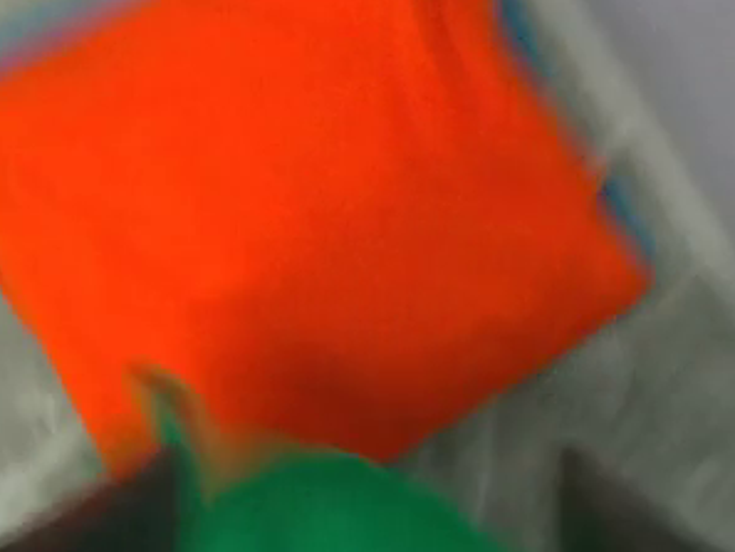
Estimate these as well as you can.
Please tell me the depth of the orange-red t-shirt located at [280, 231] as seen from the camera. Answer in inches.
14.8
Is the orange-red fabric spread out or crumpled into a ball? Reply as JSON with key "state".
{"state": "spread out"}
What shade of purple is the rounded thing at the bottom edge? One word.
Green
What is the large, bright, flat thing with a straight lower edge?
A piece of orange-red fabric
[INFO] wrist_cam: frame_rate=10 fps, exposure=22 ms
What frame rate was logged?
10 fps
